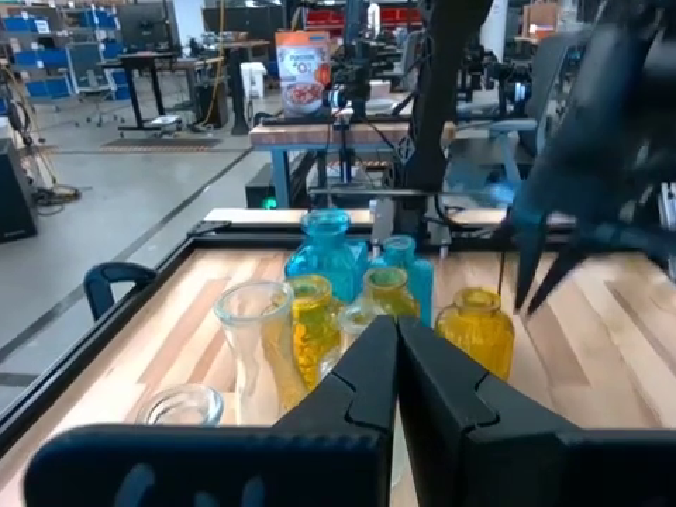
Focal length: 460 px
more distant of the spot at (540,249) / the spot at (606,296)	the spot at (606,296)
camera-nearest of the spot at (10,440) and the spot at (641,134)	the spot at (641,134)
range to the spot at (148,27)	515.7 centimeters
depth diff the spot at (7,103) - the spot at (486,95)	213.2 centimeters
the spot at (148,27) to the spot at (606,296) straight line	579.1 centimeters
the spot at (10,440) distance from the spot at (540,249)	48.7 centimeters
